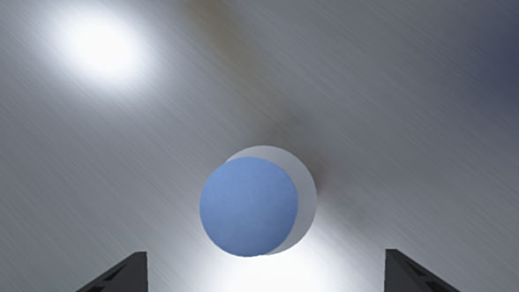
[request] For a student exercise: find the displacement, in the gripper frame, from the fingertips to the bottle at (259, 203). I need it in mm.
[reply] I'd say 2mm left, 30mm up and 13mm back.
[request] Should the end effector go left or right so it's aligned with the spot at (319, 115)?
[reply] For the spot at (319, 115), it's right.
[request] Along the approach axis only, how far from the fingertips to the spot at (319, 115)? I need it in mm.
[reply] Something like 98mm.
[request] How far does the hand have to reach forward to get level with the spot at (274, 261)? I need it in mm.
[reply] 79mm from the fingertips.
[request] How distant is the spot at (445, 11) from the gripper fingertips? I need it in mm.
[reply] 190mm in a straight line.
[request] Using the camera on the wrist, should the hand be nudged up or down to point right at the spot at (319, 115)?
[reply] Up, in the camera frame.
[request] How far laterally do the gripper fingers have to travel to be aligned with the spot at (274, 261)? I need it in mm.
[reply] It's 4mm right.
